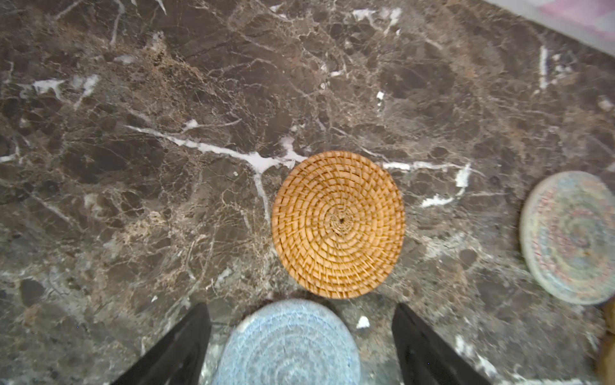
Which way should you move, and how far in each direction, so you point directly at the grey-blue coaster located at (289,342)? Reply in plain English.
0.6 cm to the left and 7.6 cm down in the tool frame.

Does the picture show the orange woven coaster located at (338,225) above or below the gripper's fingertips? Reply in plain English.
The orange woven coaster located at (338,225) appears above the gripper's fingertips in the picture.

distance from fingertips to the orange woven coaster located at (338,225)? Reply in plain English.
Roughly 8.4 cm.

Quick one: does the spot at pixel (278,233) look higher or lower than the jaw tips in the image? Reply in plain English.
In the image, the spot at pixel (278,233) appears higher than the jaw tips.

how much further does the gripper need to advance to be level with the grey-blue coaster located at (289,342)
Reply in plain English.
3.4 cm.

